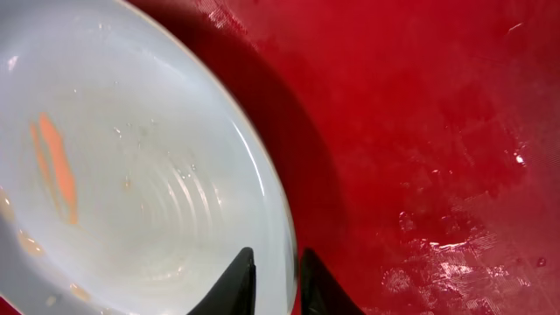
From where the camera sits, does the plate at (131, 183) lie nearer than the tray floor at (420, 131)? Nope
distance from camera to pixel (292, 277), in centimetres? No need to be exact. 11 centimetres
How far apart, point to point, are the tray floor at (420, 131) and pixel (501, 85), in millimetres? 24 millimetres
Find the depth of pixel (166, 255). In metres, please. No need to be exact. 0.13 metres
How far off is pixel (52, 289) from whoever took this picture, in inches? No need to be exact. 6 inches
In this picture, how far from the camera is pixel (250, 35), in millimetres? 92 millimetres
